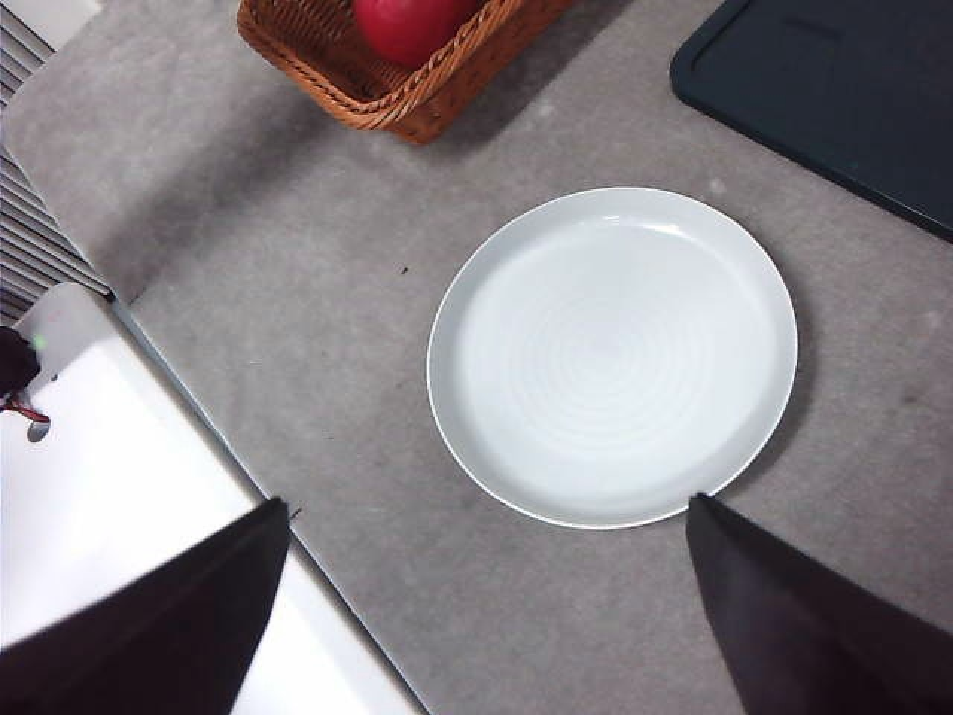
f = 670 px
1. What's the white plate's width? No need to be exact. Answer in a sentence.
For the white plate, the width is 7 in.
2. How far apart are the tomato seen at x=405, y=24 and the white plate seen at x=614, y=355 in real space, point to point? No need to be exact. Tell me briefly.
Straight-line distance, the tomato to the white plate: 10 in.
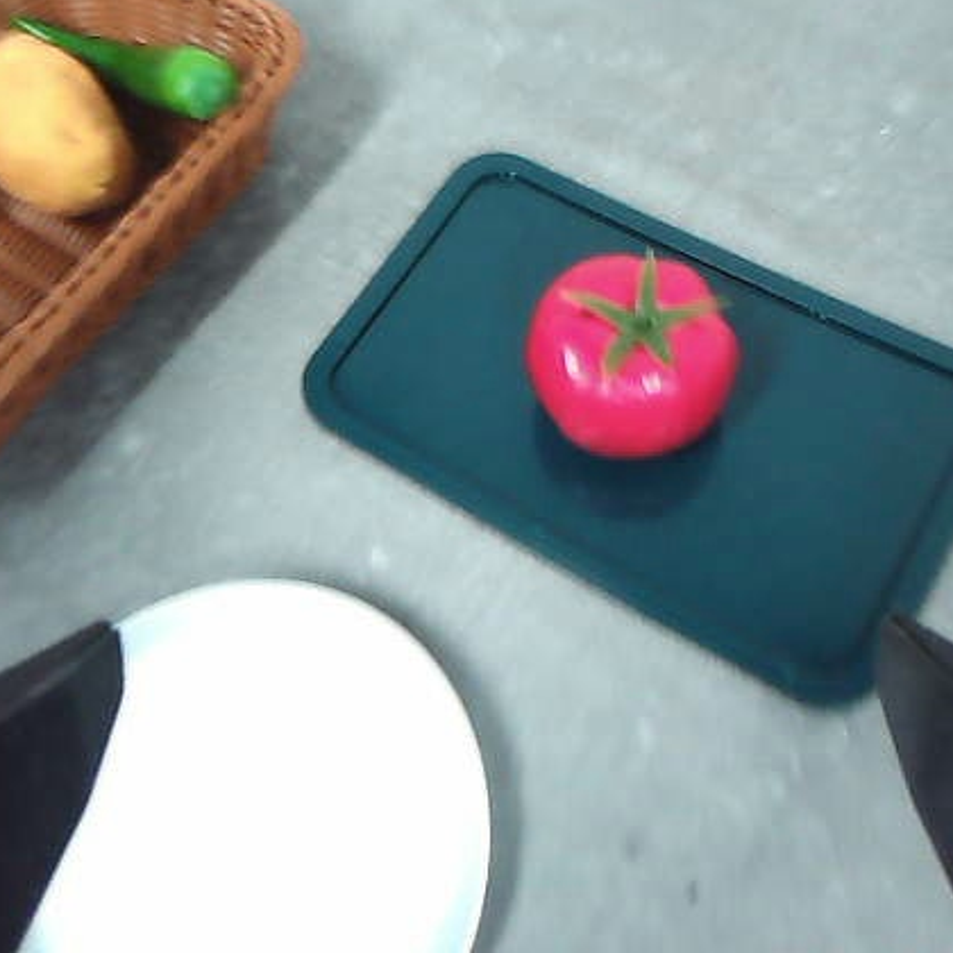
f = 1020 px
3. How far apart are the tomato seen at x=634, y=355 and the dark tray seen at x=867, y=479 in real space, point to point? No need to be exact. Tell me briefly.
Straight-line distance, the tomato to the dark tray: 5 in.
